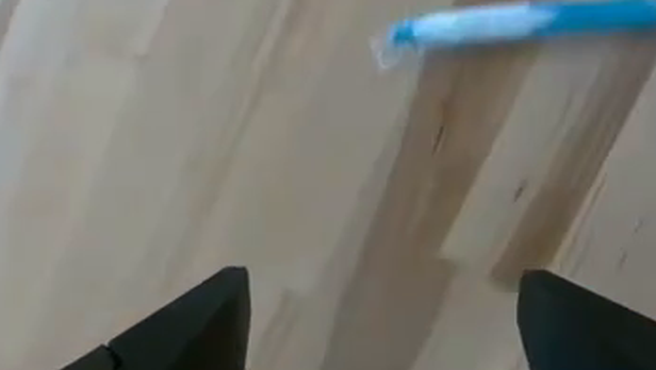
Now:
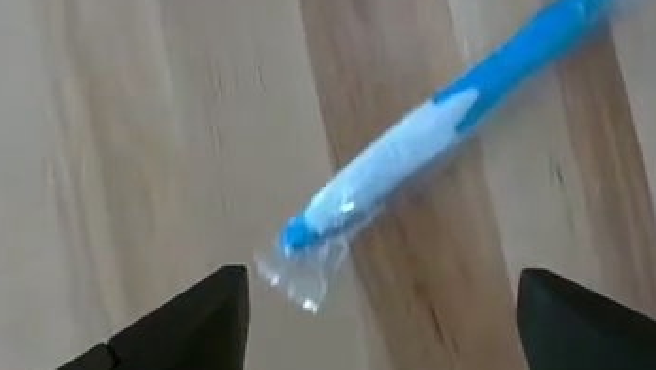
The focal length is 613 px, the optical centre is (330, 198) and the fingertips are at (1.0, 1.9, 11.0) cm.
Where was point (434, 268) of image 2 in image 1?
[462, 101]
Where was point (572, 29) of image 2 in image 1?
[643, 18]
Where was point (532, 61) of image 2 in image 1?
[605, 22]
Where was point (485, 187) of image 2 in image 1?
[523, 78]
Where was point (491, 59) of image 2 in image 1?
[582, 4]
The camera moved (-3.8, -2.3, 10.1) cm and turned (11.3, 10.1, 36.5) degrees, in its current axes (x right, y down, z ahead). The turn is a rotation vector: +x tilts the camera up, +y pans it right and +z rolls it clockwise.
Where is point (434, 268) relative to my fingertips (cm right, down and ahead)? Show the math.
Same point in image 1: (462, 101)
Lens distortion: small
With the camera's turn undone = (462, 101) rotated by (-11.3, -10.1, -36.5) degrees = (314, 191)
Disparity in x = 314 - 434 = -120 px
Pixels from centre = 314 - 330 = -16 px
Depth = (focal length * move right - pixels from centre * move ahead) / disparity = (613 * (-3.8) - (-16) * 10.1) / (-120) = (-2329.4 - (-161.6)) / (-120) = -2167.8 / (-120) = 18.1 cm
Right of the camera = (x - centre x) * depth / focal length = (434 - 330) * 18.1 / 613 = 3.1 cm
Down from the camera = (y - centre y) * depth / focal length = (268 - 198) * 18.1 / 613 = 2.1 cm
From the fingertips = (right, down, depth) - fingertips = (3.1, 2.1, 18.1) - (1.0, 1.9, 11.0) = (2.1, 0.2, 7.1) cm
Is that point where the fingertips would close? no
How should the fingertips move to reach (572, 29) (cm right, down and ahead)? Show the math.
Same point in image 1: (643, 18)
Lens distortion: small
With the camera's turn undone = (643, 18) rotated by (-11.3, -10.1, -36.5) degrees = (398, 41)
Disparity in x = 398 - 572 = -174 px
Pixels from centre = 398 - 330 = 68 px
Depth = (focal length * move right - pixels from centre * move ahead) / disparity = (613 * (-3.8) - 68 * 10.1) / (-174) = (-2329.4 - 686.8) / (-174) = -3016.2 / (-174) = 17.3 cm
Right of the camera = (x - centre x) * depth / focal length = (572 - 330) * 17.3 / 613 = 6.8 cm
Down from the camera = (y - centre y) * depth / focal length = (29 - 198) * 17.3 / 613 = -4.8 cm
From the fingertips = (right, down, depth) - fingertips = (6.8, -4.8, 17.3) - (1.0, 1.9, 11.0) = (5.8, -6.7, 6.3) cm
Is that point where the fingertips would close? no
